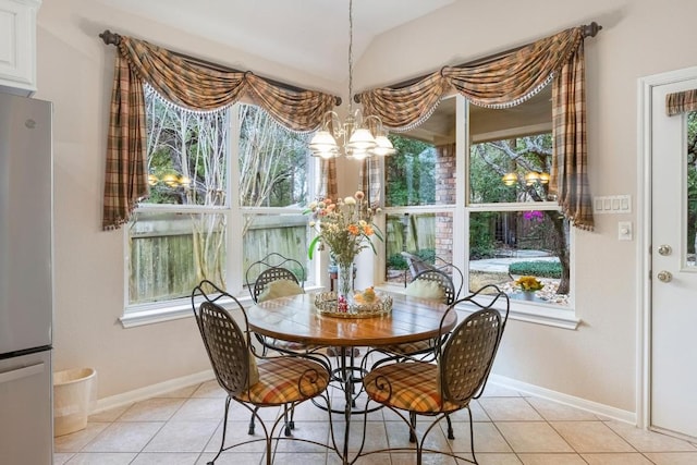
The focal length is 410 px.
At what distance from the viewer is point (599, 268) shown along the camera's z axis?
2730 mm

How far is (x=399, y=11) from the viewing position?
360 cm

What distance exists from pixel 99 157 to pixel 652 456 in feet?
12.6

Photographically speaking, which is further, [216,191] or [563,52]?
[216,191]

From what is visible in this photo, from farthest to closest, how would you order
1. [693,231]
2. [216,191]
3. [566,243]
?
[216,191], [566,243], [693,231]

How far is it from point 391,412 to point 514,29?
2.94m

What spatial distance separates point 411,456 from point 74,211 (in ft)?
8.48

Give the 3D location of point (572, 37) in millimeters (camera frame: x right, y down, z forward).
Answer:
(1497, -1304, 2717)

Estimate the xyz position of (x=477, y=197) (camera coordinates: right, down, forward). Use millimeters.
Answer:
(1099, -297, 3459)

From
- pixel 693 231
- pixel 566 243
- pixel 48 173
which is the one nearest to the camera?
pixel 48 173

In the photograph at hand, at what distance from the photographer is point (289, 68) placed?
3.87 meters

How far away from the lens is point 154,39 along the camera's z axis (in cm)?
300

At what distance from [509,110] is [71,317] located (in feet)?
11.5

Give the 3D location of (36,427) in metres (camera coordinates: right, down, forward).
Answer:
(-1.42, 0.88, 1.84)

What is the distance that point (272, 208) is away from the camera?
389 cm

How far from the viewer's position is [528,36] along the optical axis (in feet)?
9.89

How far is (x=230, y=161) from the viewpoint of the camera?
3.56 meters

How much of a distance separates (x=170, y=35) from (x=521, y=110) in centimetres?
276

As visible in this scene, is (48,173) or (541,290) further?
(541,290)

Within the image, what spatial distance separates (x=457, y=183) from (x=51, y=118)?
2.86 metres

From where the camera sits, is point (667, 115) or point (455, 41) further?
point (455, 41)

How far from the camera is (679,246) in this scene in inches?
95.8

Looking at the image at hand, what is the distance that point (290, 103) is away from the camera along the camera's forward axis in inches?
148
